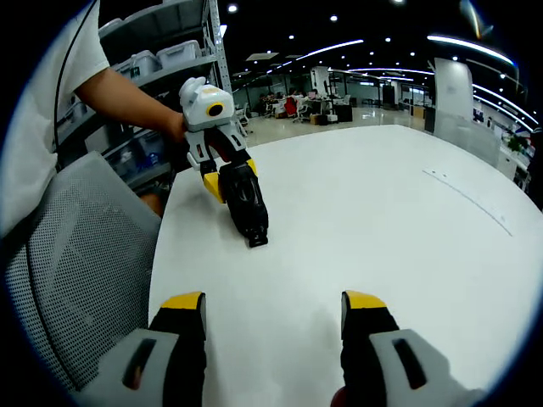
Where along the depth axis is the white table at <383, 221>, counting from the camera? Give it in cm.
21.9 cm
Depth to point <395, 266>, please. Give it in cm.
15.9 cm
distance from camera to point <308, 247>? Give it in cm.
20.9 cm
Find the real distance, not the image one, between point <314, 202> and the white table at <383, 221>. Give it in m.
0.112 m
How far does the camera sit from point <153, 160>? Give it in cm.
96.9 cm
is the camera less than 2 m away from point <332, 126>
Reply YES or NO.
NO
